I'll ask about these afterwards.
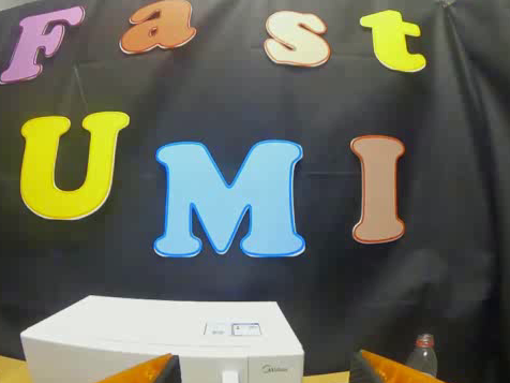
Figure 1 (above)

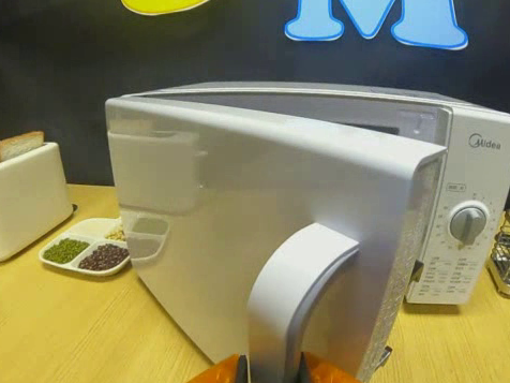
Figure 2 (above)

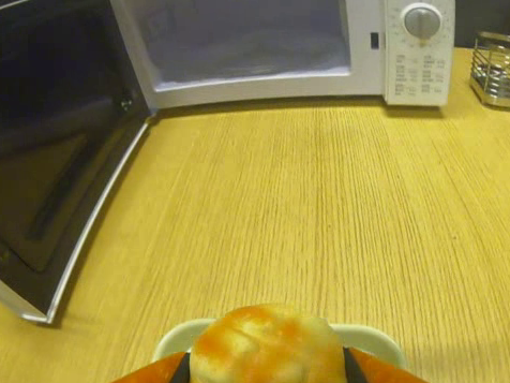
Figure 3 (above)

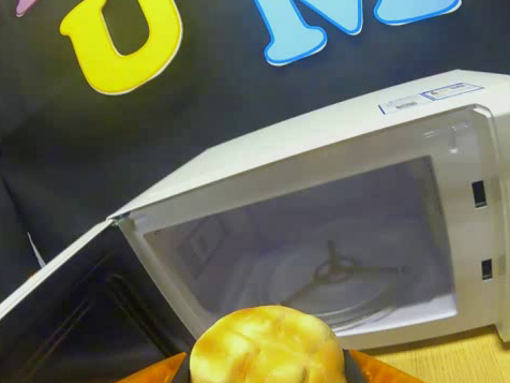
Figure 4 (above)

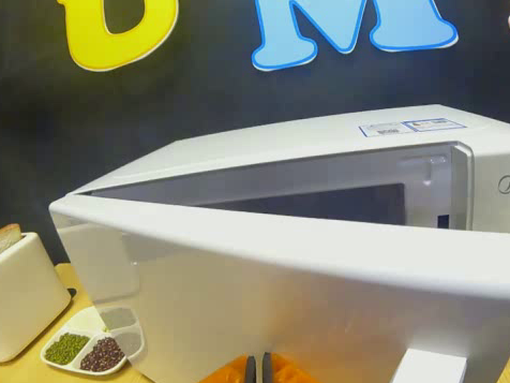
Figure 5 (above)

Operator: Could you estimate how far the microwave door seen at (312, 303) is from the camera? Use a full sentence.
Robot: Seen from the camera, the microwave door seen at (312, 303) lies at a depth of 11.5 centimeters.
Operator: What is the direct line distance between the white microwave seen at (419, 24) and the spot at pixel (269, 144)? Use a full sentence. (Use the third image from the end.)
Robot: Going straight from the white microwave seen at (419, 24) to the spot at pixel (269, 144) covers 22.4 centimeters.
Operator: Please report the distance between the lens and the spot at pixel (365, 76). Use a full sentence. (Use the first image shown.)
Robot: The camera sees the spot at pixel (365, 76) at a depth of 84.9 centimeters.
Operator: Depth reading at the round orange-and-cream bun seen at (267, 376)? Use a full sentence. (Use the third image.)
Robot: The distance between the lens and the round orange-and-cream bun seen at (267, 376) is 10.5 centimeters.
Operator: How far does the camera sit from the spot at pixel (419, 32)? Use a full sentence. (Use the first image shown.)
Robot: Measured from the camera, the spot at pixel (419, 32) is 87.3 centimeters away.
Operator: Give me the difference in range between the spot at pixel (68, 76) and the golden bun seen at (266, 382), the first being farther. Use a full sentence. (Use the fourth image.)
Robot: The depth of the spot at pixel (68, 76) minus the depth of the golden bun seen at (266, 382) comes out to 57.2 centimeters.
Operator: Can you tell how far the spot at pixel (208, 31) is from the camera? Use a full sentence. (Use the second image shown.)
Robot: The estimated depth of the spot at pixel (208, 31) from the camera is 64.4 centimeters.
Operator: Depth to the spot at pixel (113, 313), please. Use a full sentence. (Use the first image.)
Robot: The spot at pixel (113, 313) is at a depth of 51.6 centimeters.
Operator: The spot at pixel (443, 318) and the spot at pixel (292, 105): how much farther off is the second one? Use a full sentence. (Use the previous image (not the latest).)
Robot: From the camera, the spot at pixel (292, 105) is more distant than the spot at pixel (443, 318) by 33.6 centimeters.
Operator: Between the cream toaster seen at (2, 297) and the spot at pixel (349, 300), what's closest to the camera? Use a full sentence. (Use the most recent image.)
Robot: Weighing the cream toaster seen at (2, 297) against the spot at pixel (349, 300) for camera distance, the nearer is the spot at pixel (349, 300).
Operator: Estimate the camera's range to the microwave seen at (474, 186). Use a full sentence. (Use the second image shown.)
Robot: The camera depth at the microwave seen at (474, 186) is 26.5 centimeters.
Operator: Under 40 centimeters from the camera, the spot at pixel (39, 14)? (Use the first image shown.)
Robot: No.
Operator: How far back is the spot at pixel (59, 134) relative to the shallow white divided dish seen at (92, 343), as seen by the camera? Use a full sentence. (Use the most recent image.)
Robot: The depth of the spot at pixel (59, 134) exceeds that of the shallow white divided dish seen at (92, 343) by 26.6 centimeters.
